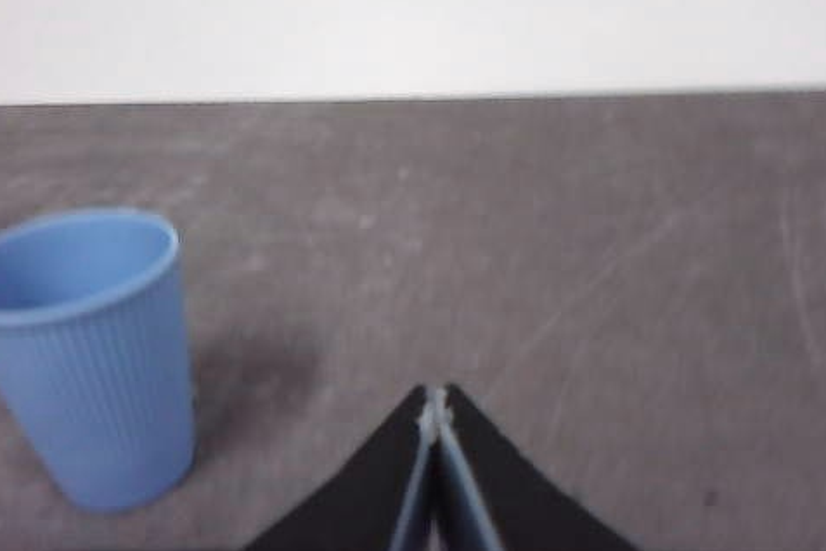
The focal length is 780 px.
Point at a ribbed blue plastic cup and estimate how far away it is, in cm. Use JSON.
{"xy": [89, 338], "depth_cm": 26.2}
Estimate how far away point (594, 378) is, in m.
0.378
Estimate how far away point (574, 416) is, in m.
0.356
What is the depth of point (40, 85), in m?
0.790
